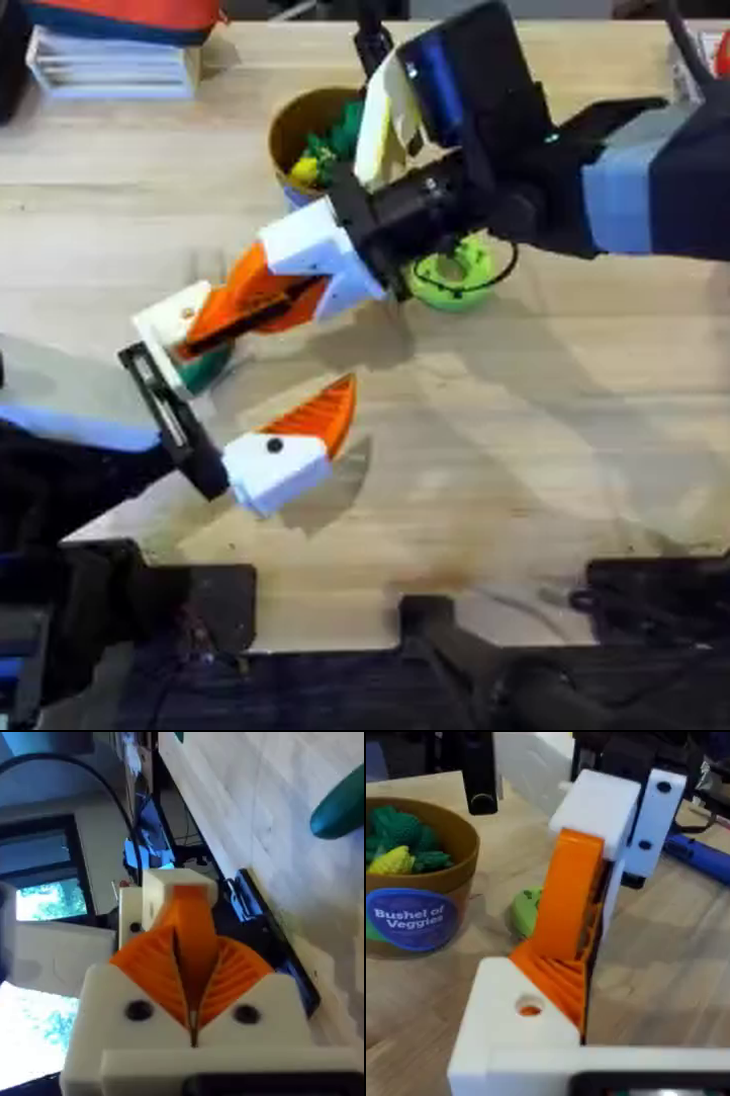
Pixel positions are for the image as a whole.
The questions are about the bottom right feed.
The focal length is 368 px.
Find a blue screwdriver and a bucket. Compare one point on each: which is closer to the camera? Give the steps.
Blue screwdriver: at (712, 861), depth ≈ 60.6 cm
Bucket: at (389, 884), depth ≈ 27.1 cm
Compare the depths: 27.1 < 60.6
Closer to the camera: bucket
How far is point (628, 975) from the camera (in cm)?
39.6
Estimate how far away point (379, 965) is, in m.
0.324
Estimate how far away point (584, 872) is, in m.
0.124
